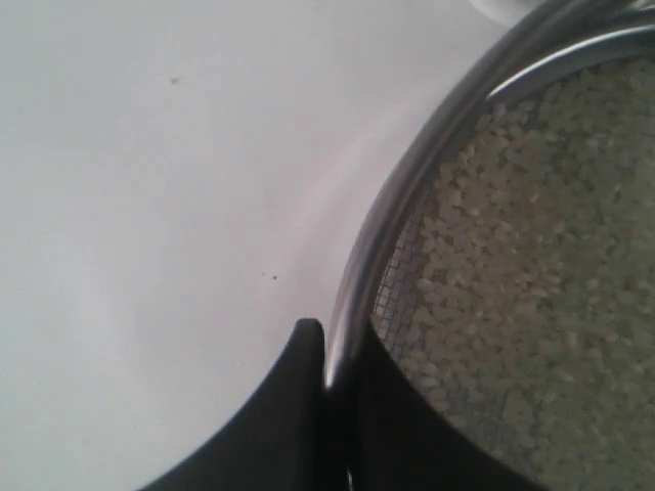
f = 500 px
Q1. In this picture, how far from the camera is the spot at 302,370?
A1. Roughly 9.1 cm

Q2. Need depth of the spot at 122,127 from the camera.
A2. Roughly 14.4 cm

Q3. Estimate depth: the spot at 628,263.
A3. Roughly 13.8 cm

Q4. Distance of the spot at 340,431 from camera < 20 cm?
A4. Yes

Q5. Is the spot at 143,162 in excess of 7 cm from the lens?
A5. Yes

